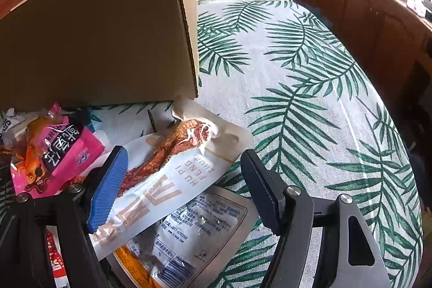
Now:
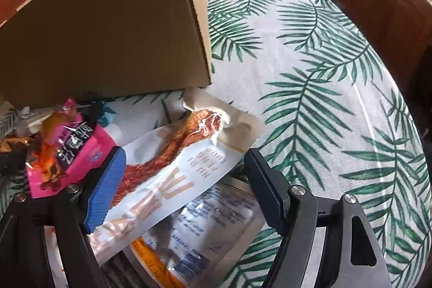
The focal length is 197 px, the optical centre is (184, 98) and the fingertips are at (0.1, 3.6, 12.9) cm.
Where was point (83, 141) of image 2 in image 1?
[70, 143]
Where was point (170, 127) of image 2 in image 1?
[159, 134]
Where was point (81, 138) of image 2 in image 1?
[67, 140]
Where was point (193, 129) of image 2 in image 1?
[182, 137]
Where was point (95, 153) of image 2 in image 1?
[82, 155]
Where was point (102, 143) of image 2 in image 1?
[89, 146]
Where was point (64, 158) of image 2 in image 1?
[49, 160]
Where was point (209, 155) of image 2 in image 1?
[197, 164]
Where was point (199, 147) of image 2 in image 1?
[188, 156]
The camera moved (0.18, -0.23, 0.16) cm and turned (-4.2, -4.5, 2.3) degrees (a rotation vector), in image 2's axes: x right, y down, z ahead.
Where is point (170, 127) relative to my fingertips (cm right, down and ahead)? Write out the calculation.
Match in image 1: (159, 134)
Lens distortion: small
With the camera's turn undone = (159, 134) rotated by (4.2, 4.5, -2.3) degrees = (176, 120)
Disparity in y = 120 - 127 = -7 px, too small to triangulate
Depth ≈ 13.3 cm
Right of the camera = (x - centre x) × depth / focal length = (170 - 184) × 13.3 / 197 = -0.9 cm
Down from the camera = (y - centre y) × depth / focal length = (127 - 98) × 13.3 / 197 = 2.0 cm
Offset = (right, down, depth) - fingertips = (-0.9, 2.0, 13.3) - (0.1, 3.6, 12.9) = (-1.0, -1.6, 0.4) cm
Is that point where the fingertips would close? maybe
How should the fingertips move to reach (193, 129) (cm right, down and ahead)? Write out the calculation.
Match in image 1: (182, 137)
Lens distortion: small
With the camera's turn undone = (182, 137) rotated by (4.2, 4.5, -2.3) degrees = (199, 122)
Disparity in y = 122 - 129 = -7 px, too small to triangulate
Depth ≈ 11.9 cm
Right of the camera = (x - centre x) × depth / focal length = (193 - 184) × 11.9 / 197 = 0.5 cm
Down from the camera = (y - centre y) × depth / focal length = (129 - 98) × 11.9 / 197 = 1.9 cm
Offset = (right, down, depth) - fingertips = (0.5, 1.9, 11.9) - (0.1, 3.6, 12.9) = (0.4, -1.7, -1.0) cm
Is that point where the fingertips would close? no
